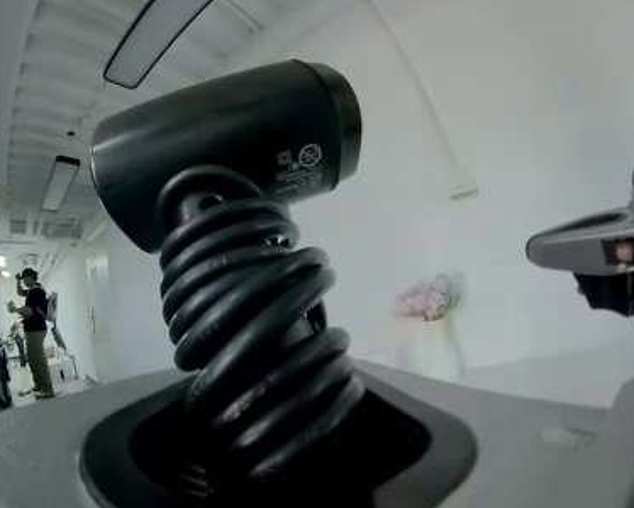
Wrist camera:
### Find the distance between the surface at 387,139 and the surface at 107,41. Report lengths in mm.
roughly 1643 mm

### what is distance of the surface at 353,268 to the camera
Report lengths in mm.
roughly 950 mm

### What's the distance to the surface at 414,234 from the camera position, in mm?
roughly 842 mm

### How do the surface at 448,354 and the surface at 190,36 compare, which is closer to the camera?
the surface at 448,354

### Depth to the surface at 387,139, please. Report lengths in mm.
roughly 881 mm

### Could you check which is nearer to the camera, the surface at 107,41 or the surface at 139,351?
the surface at 107,41

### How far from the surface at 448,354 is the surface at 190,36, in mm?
roughly 1986 mm

